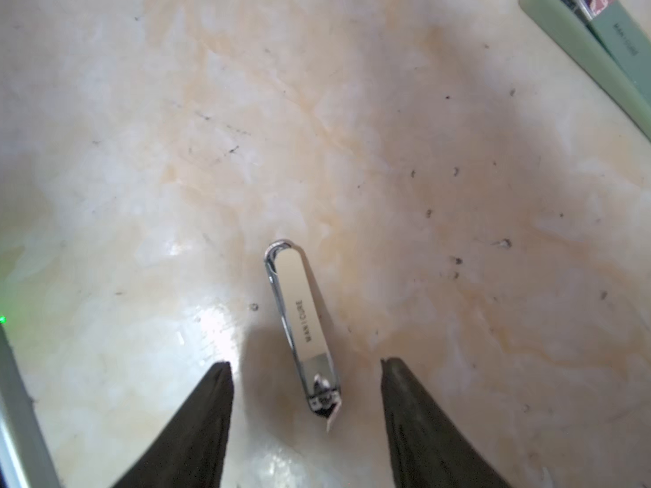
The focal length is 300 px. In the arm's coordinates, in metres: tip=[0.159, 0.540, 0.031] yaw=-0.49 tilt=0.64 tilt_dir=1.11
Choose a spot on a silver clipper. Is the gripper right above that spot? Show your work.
Silver clipper: pixel (301, 324)
Going straight down, the gripper lands at: (303, 374)
Offset right in the picture ≈ -0.001 m
Offset up in the picture ≈ 0.017 m
Picture right, in the arm's axes = (cos(yaw), sin(yaw)) = (cos(-0.49), sin(-0.49)) = (0.882, -0.471)
Picture up, in the arm's axes = (-sin(yaw), cos(yaw)) = (0.471, 0.882)
Move = offset right · picture right + offset up · picture up = -0.001 · (0.882, -0.471) + 0.017 · (0.471, 0.882) = (0.007, 0.015) m
Target = tip + move = (0.159, 0.540) + (0.007, 0.015) = (0.166, 0.555) m
Distance to move = √(0.007² + 0.015²) = 0.017 m
Lined up (within 0.02 m)? 0.017 < 0.02, so yes
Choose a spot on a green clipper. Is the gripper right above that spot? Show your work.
Green clipper: pixel (619, 71)
Going straight down, the gripper lands at: (303, 374)
Offset right in the picture ≈ 0.119 m
Offset up in the picture ≈ 0.106 m
Picture right, in the arm's axes = (cos(yaw), sin(yaw)) = (cos(-0.49), sin(-0.49)) = (0.882, -0.471)
Picture up, in the arm's axes = (-sin(yaw), cos(yaw)) = (0.471, 0.882)
Move = offset right · picture right + offset up · picture up = 0.119 · (0.882, -0.471) + 0.106 · (0.471, 0.882) = (0.155, 0.037) m
Target = tip + move = (0.159, 0.540) + (0.155, 0.037) = (0.314, 0.577) m
Distance to move = √(0.155² + 0.037²) = 0.159 m
Lined up (within 0.02 m)? 0.159 ≥ 0.02, so no
